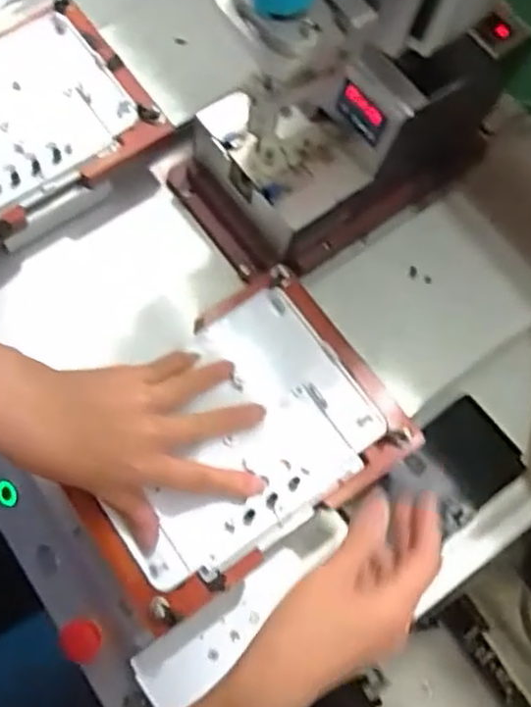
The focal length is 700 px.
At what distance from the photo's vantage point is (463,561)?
53.2cm

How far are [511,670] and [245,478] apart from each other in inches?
13.47

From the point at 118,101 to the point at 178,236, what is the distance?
118 millimetres

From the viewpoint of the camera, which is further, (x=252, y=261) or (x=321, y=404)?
(x=252, y=261)

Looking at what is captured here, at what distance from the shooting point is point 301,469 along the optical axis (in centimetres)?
47.4

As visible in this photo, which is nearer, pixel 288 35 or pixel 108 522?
pixel 288 35

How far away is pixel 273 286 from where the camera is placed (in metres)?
0.506

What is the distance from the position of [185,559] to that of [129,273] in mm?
242

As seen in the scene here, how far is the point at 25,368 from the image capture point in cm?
38.8

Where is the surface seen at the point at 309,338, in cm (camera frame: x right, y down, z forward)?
(2.9, -1.1, 49.7)

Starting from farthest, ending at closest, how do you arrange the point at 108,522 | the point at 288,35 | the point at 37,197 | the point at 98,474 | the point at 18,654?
1. the point at 18,654
2. the point at 37,197
3. the point at 108,522
4. the point at 98,474
5. the point at 288,35

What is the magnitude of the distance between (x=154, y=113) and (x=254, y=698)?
0.413 metres

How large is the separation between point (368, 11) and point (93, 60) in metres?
0.267

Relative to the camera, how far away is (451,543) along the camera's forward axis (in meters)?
0.532

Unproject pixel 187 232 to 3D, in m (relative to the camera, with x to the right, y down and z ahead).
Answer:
(-0.067, -0.102, 0.580)

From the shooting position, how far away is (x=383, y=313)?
55.3cm

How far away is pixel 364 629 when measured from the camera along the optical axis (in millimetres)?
413

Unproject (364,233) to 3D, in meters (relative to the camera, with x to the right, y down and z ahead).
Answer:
(0.079, -0.100, 0.587)

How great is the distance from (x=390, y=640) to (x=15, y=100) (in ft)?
1.530

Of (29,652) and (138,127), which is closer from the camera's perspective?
(138,127)

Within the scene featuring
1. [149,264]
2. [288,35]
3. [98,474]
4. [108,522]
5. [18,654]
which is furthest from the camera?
[18,654]

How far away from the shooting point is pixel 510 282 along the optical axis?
0.564 metres

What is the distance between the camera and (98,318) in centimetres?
56.1
